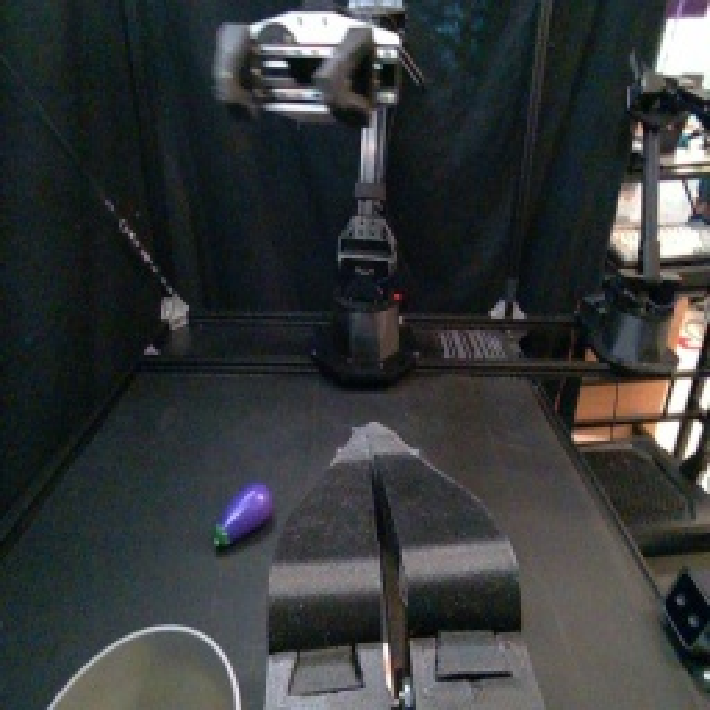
**Question:** Tell me the distance between the camera and the spot at (242, 331). Use centimetres. A rough figure will do.
**Answer:** ~103 centimeters

**Question:** Please tell me whether the spot at (564, 184) or the spot at (29, 223) is farther from the camera.
**Answer:** the spot at (564, 184)

**Question:** How far is it from the spot at (309, 403) over to the spot at (242, 331) (centimetres)? A rough figure will do.
**Answer:** ~32 centimeters

